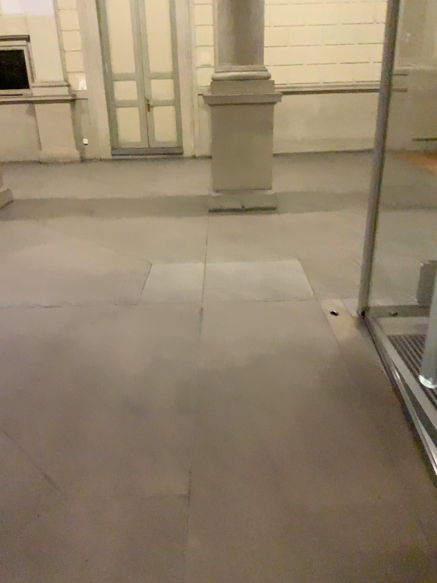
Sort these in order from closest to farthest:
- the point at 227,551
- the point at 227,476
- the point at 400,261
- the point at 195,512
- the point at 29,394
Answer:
the point at 227,551 → the point at 195,512 → the point at 227,476 → the point at 29,394 → the point at 400,261

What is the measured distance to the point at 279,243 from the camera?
4.72 metres

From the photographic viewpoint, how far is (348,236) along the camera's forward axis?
16.0 ft

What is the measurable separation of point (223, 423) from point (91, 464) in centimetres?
62

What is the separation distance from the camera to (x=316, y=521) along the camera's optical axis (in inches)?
69.2

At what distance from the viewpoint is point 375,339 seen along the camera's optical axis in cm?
301

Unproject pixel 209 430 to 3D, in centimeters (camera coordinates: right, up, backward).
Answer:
(-4, -67, -224)

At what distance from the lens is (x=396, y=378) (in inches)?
101

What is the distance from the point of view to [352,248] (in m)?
4.59

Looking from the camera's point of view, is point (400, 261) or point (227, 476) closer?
point (227, 476)

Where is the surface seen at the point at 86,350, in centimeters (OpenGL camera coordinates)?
(-80, -40, -295)

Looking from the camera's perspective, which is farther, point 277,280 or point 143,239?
point 143,239

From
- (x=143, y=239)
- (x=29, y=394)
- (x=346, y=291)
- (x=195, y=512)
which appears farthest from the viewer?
(x=143, y=239)

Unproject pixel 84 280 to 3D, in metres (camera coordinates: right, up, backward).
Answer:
(-1.11, 0.04, -4.02)

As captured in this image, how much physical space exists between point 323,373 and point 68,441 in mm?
1349

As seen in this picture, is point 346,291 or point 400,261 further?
point 400,261

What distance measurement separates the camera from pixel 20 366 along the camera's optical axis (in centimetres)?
279

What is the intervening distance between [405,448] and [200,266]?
8.15 feet

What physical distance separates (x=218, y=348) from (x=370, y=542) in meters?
1.47

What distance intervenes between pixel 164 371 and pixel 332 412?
952 millimetres

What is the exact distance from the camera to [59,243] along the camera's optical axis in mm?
4906

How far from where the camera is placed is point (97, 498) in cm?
187

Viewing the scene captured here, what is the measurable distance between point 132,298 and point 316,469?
2.07 metres
